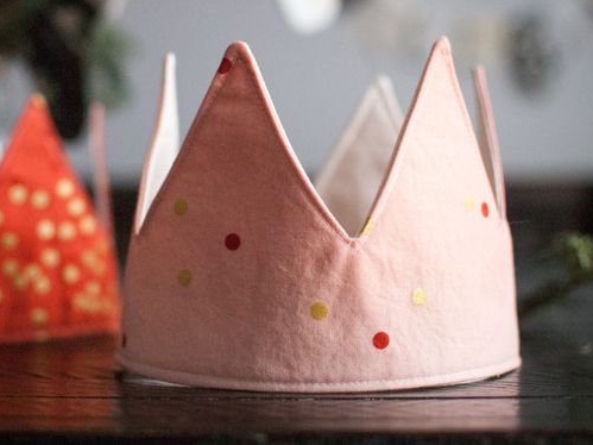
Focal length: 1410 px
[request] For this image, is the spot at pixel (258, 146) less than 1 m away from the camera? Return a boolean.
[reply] True
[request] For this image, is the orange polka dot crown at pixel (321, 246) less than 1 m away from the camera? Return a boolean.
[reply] True
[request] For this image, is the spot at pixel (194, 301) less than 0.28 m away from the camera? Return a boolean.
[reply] False
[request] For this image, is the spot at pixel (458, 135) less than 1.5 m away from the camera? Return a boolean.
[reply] True
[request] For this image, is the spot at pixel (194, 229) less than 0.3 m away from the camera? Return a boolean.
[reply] False
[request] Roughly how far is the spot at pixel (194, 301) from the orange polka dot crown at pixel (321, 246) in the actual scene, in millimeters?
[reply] Straight line: 60 mm.
